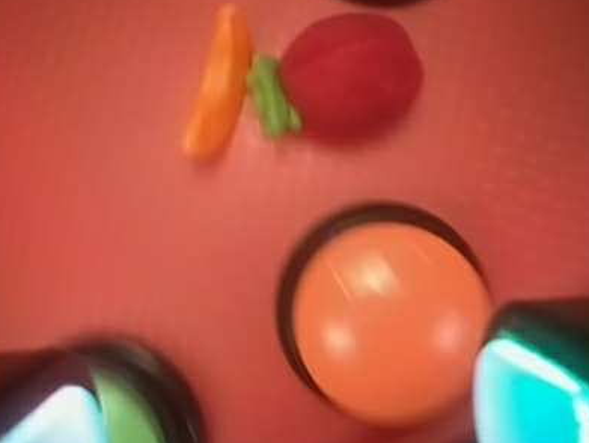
The distance between the lens and the small orange wedge near (217, 83) is 21.3 centimetres.
Taking depth into account, the orange button near (387, 318) and the fuzzy red ball near (354, 73) are 9.6 centimetres apart.
From the lens, the fuzzy red ball near (354, 73) is about 19.5 centimetres away.
The depth of the point at (333, 73) is 19.6 centimetres.
Going straight from the point at (333, 73) to the small orange wedge near (217, 83) covers 5.2 centimetres.
